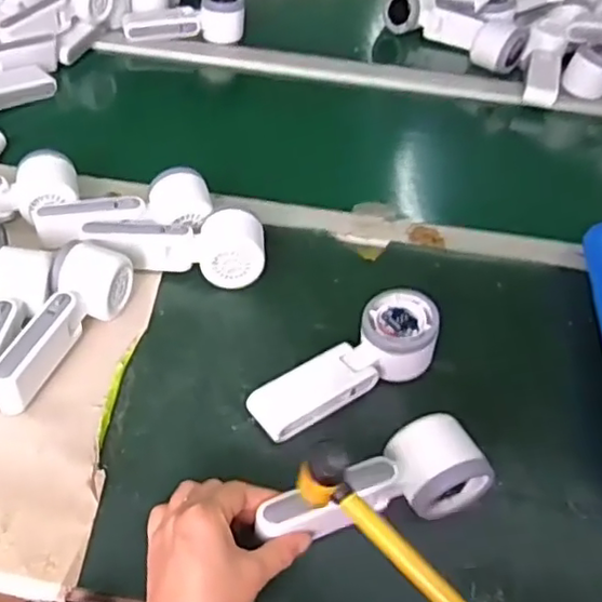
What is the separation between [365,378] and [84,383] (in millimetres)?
225

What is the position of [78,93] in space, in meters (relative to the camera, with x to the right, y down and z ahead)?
(-0.322, -0.287, 0.939)

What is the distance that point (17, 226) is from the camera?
620mm

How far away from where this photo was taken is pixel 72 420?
47.7 centimetres

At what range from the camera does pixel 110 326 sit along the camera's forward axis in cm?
55.7

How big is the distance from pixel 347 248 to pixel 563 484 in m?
0.30

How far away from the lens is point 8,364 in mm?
459

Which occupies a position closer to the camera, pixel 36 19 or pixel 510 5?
pixel 36 19

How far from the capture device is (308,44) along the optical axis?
136.2 cm

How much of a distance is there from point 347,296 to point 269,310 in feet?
0.24

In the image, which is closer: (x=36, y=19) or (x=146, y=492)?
(x=146, y=492)

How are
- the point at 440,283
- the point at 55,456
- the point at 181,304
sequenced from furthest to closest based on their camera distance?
the point at 440,283 → the point at 181,304 → the point at 55,456

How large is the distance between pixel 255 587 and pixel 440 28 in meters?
0.91

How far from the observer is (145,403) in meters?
0.51

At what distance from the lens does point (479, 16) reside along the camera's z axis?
1070 millimetres

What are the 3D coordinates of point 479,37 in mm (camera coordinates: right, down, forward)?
(230, -353, 1043)

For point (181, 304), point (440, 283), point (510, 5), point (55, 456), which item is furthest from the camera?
point (510, 5)

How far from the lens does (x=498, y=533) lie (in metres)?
0.48

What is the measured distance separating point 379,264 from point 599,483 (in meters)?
0.27

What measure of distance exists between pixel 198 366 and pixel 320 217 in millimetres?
247

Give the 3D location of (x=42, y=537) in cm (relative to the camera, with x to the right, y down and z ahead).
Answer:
(-17.5, 16.1, 40.5)

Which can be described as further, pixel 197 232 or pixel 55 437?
pixel 197 232

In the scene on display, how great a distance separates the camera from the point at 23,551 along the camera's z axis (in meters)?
0.40
